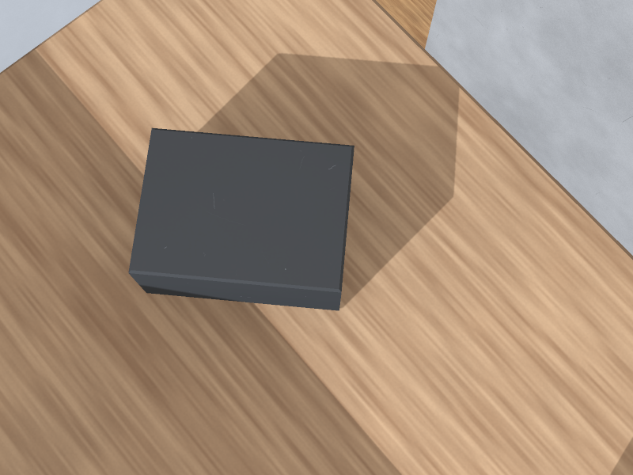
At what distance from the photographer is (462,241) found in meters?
0.284

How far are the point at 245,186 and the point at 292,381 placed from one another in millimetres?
65

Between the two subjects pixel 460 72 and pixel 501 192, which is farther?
pixel 460 72

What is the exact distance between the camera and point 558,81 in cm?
54.1

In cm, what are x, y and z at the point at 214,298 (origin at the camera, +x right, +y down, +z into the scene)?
(-3.3, 2.0, 27.7)

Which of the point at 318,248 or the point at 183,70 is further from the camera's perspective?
the point at 183,70

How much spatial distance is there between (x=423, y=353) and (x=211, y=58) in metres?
0.128

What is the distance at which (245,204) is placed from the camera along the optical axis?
257 millimetres

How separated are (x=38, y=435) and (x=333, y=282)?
0.349ft

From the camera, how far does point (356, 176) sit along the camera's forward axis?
291mm

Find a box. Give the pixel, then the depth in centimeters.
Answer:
(243,218), 25.6 centimeters

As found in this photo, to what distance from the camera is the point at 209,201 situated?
25.8 centimetres

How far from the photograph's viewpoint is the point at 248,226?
0.255m

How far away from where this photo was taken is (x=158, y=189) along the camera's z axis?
0.849ft

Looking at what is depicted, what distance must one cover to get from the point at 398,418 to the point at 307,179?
0.265 feet

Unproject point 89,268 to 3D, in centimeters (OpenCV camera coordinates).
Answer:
(-7.6, 1.0, 28.2)

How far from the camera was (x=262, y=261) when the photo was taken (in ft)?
0.828

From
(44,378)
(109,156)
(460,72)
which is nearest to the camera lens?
(44,378)
